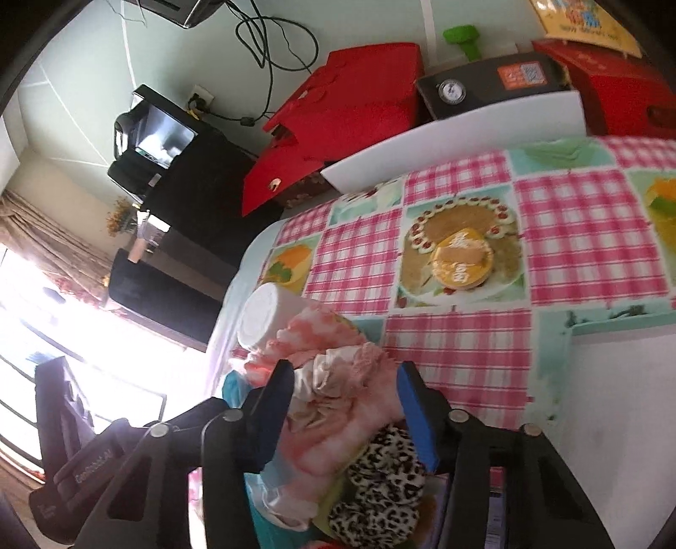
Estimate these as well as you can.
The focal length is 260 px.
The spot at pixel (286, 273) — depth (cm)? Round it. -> 37 centimetres
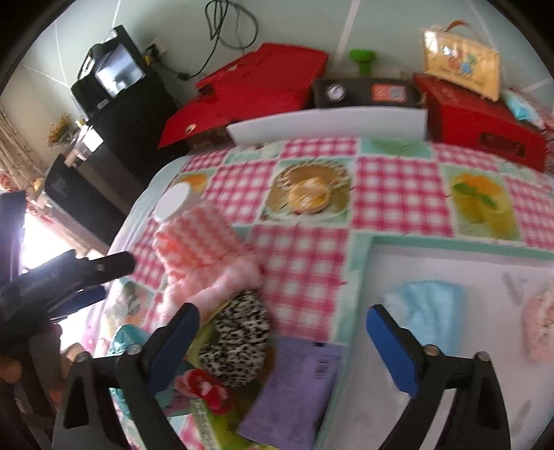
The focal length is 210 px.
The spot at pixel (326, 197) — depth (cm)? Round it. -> 24 centimetres
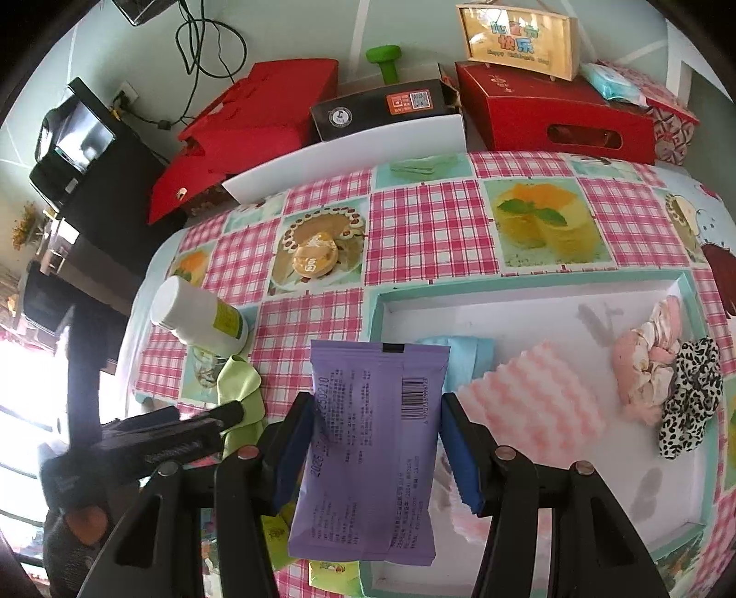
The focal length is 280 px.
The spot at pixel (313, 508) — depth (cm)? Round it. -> 9 centimetres
